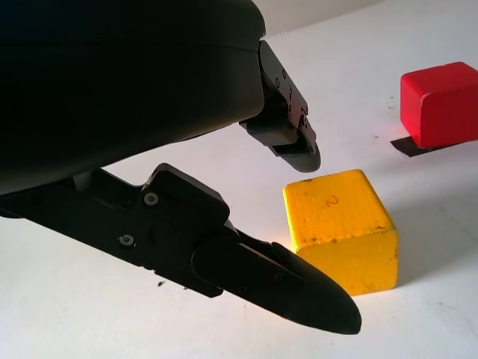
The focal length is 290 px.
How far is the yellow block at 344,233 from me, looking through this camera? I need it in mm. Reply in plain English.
Looking through the camera, the yellow block at 344,233 is about 129 mm away.
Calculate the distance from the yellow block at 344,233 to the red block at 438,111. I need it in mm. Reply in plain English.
In the real scene, the yellow block at 344,233 and the red block at 438,111 are separated by 147 mm, point to point.
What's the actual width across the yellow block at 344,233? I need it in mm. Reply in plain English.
The yellow block at 344,233 measures 44 mm across.
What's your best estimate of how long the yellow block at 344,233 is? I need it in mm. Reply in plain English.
In the real world, the longest dimension of the yellow block at 344,233 is about 64 mm.
